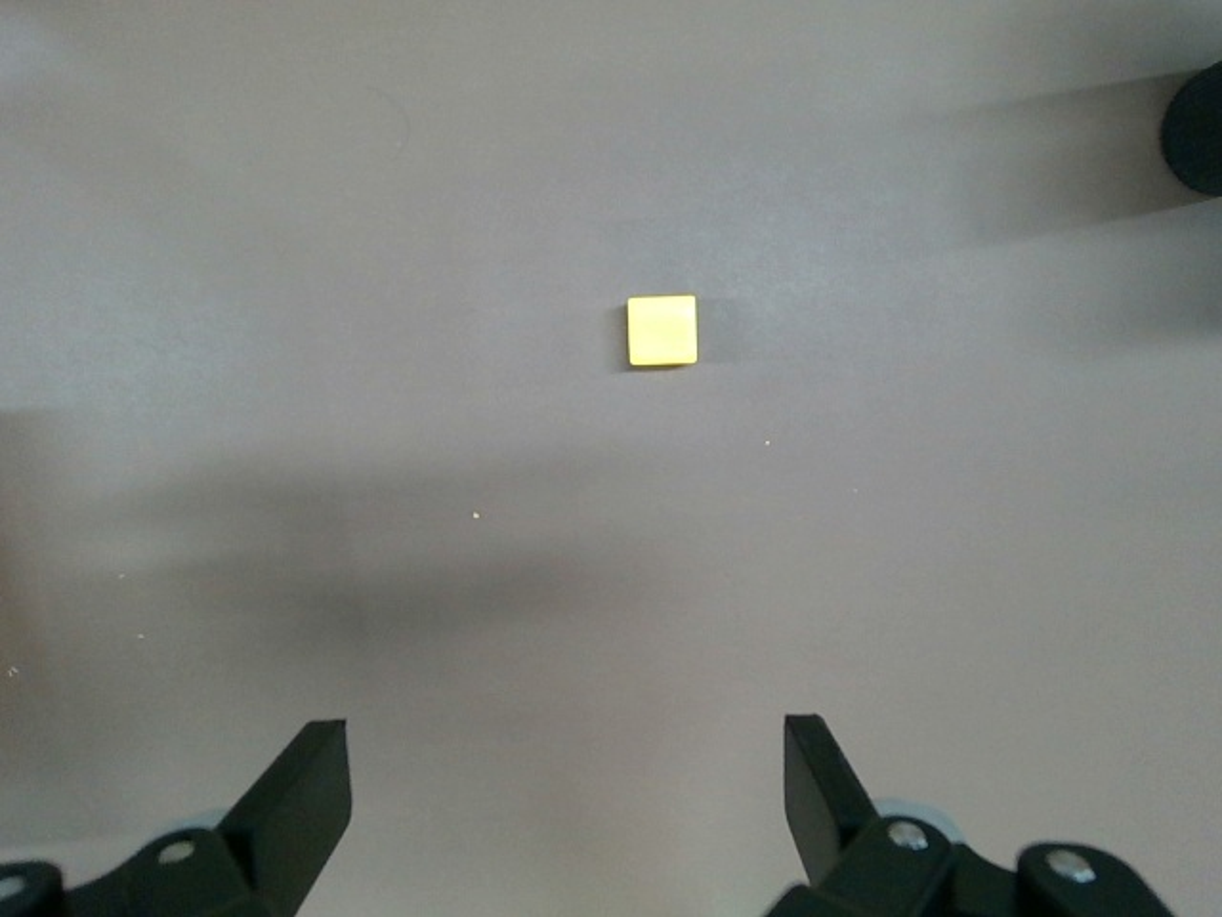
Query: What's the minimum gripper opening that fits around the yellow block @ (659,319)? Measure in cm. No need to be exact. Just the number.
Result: 5
